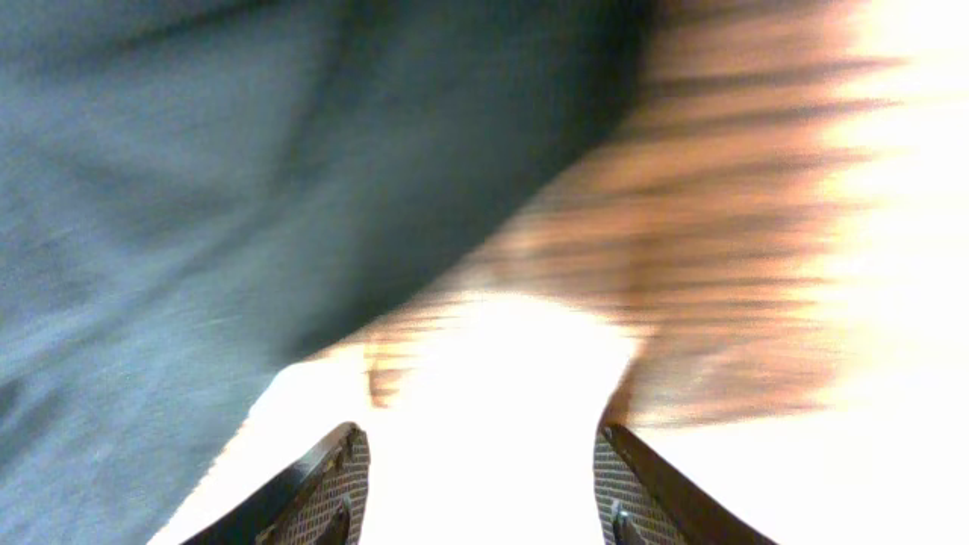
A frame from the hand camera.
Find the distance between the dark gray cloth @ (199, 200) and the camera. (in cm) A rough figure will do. 9 cm
